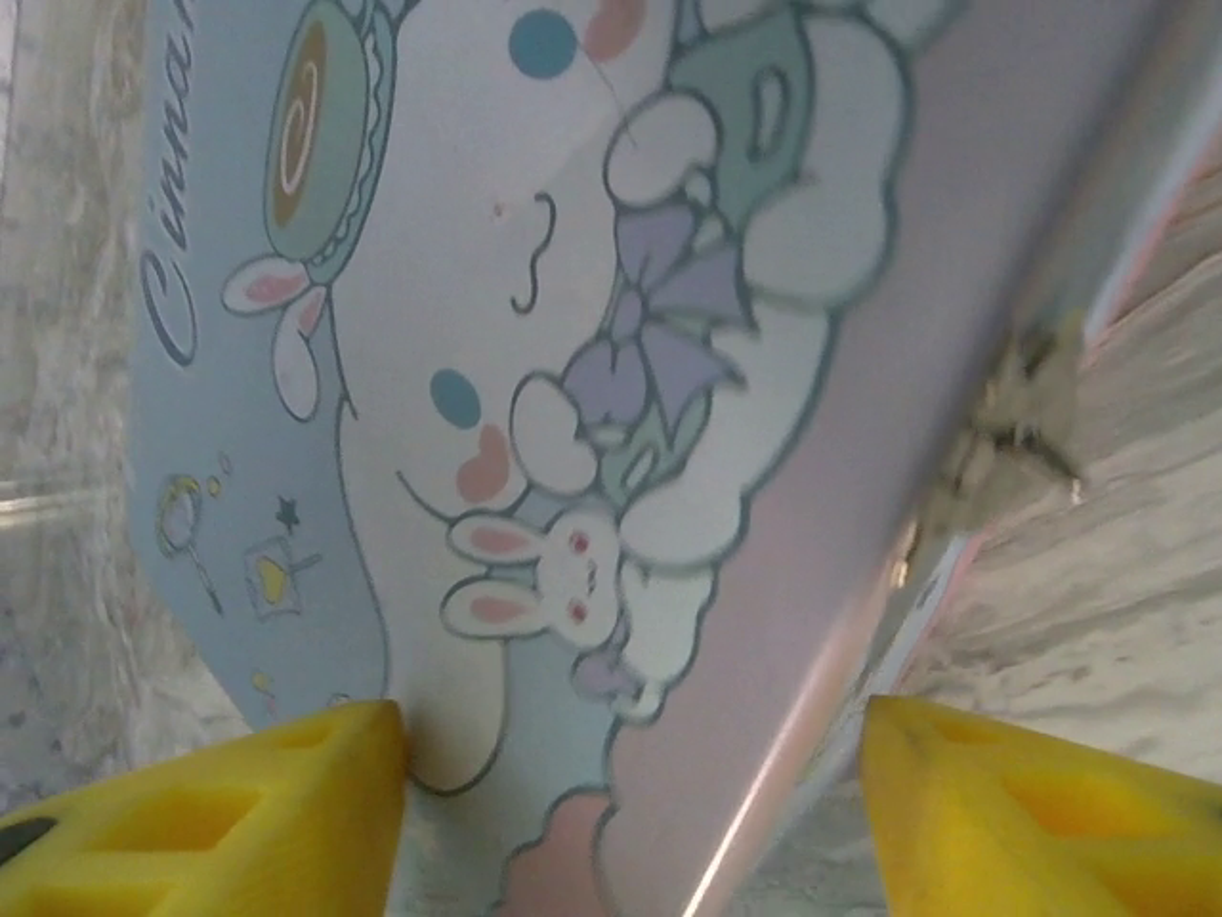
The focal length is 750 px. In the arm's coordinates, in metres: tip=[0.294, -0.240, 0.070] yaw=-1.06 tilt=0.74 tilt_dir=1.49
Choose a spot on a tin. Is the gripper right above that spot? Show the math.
Tin: pixel (573, 289)
Going straight down, the gripper lands at: (622, 736)
Gap right in the picture ≈ 0.010 m, after correcting for the viewing angle (in raw pixels, the point is left of the landing spot)
Gap up in the picture ≈ 0.051 m
Picture right, in the arm's axes = (cos(yaw), sin(yaw)) = (cos(-1.06), sin(-1.06)) = (0.489, -0.872)
Picture up, in the arm's axes = (-sin(yaw), cos(yaw)) = (0.872, 0.489)
Move = gap right × picture right + gap up × picture up = 0.010 × (0.489, -0.872) + 0.051 × (0.872, 0.489) = (0.049, 0.016) m
Goal = tip + move = (0.294, -0.240) + (0.049, 0.016) = (0.343, -0.224) m
Distance to move = √(0.049² + 0.016²) = 0.052 m
Lined up (within 0.02 m)? 0.052 ≥ 0.02, so no
